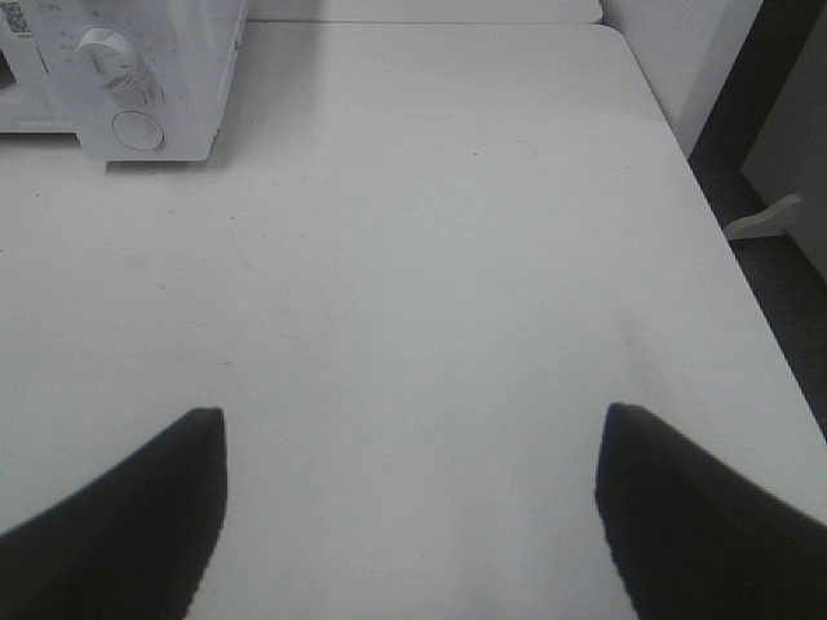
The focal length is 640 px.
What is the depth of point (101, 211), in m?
0.50
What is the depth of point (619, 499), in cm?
11.1
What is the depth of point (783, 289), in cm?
134.2
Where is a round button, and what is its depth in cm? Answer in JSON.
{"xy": [138, 132], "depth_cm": 48.6}
